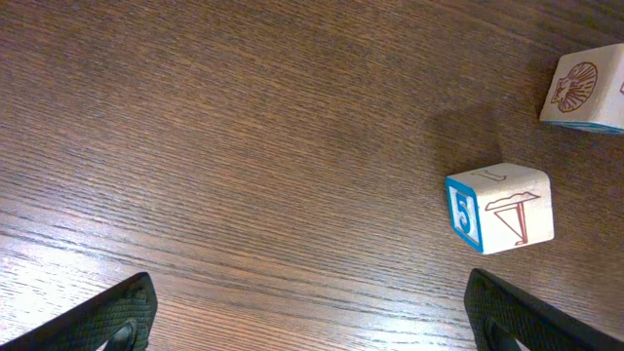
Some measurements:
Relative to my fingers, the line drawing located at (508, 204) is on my right.
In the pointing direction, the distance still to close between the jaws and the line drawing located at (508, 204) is 0.040m.
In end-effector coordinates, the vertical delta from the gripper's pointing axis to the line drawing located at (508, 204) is 0.005m up.
